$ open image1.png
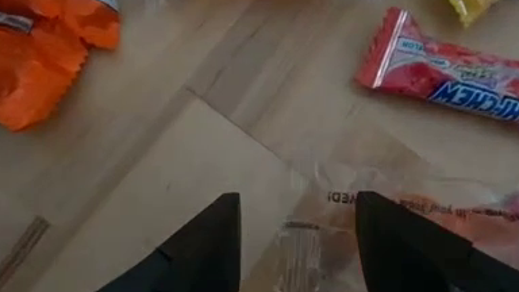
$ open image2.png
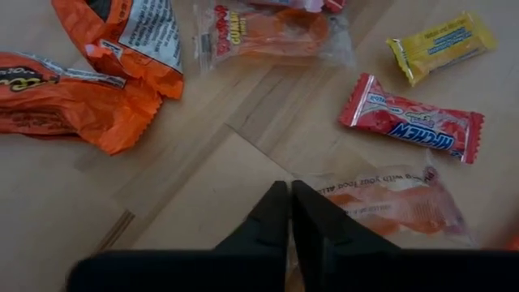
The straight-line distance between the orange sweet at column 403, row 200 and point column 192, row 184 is 86 mm.
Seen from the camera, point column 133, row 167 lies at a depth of 106 mm.
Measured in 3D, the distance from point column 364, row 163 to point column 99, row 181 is 111 mm.
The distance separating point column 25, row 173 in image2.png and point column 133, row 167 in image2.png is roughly 40 mm.
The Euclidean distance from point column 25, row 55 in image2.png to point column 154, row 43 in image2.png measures 50 mm.
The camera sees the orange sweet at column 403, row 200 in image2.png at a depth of 105 mm.
